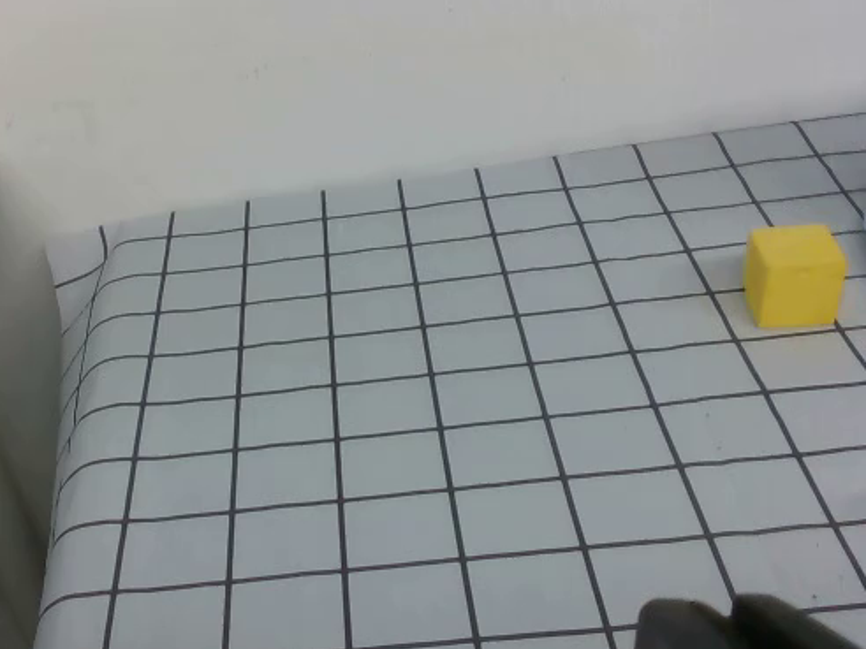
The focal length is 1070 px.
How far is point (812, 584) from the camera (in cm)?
40.8
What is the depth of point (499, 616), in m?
0.413
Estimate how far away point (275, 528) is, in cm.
46.3
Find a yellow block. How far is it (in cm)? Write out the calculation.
Position in the image: (792, 262)
Endpoints: (795, 227), (795, 326)
Span in pixels = 326 - 227 = 99 px
Actual span: about 4.8 cm
Depth = focal length * actual span / span in pixels = 1070 * 4.8 / 99 = 51.9 cm
